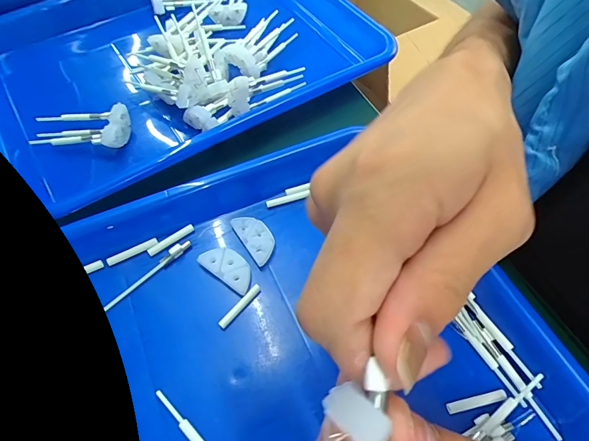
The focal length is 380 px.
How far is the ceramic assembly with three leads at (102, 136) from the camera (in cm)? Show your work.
Endpoints: (28, 141), (129, 140)
Actual size ≈ 8.0 cm
Size in the image = sqrt((129 - 28)^2 + (141 - 140)^2) = 101 px
Depth = focal length * actual size / size in the image = 380 * 8.0 / 101 = 30.1 cm
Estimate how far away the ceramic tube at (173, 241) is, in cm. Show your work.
Endpoints: (148, 253), (193, 227)
Actual size ≈ 3.6 cm
Size in the image = sqrt((193 - 148)^2 + (253 - 227)^2) = 52 px
Depth = focal length * actual size / size in the image = 380 * 3.6 / 52 = 26.3 cm
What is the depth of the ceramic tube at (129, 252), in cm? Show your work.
Endpoints: (107, 263), (158, 241)
Actual size ≈ 3.7 cm
Size in the image = sqrt((158 - 107)^2 + (263 - 241)^2) = 56 px
Depth = focal length * actual size / size in the image = 380 * 3.7 / 56 = 25.1 cm
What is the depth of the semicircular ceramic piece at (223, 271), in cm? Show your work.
Endpoints: (201, 253), (248, 289)
Actual size ≈ 3.8 cm
Size in the image = sqrt((248 - 201)^2 + (289 - 253)^2) = 59 px
Depth = focal length * actual size / size in the image = 380 * 3.8 / 59 = 24.5 cm
